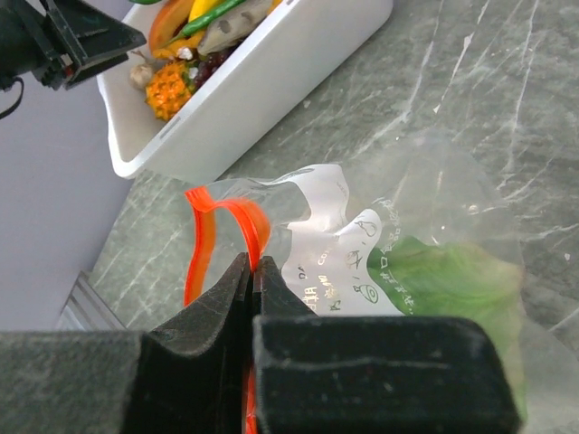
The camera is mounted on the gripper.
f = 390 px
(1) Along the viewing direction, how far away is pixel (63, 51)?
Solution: It's about 34.4 centimetres away.
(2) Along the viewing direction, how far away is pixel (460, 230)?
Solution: It's about 37.0 centimetres away.
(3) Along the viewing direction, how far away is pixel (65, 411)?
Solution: It's about 3.0 centimetres away.
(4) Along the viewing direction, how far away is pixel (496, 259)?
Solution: It's about 34.6 centimetres away.
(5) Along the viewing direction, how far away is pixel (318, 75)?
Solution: It's about 51.1 centimetres away.
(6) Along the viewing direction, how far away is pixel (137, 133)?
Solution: It's about 57.5 centimetres away.
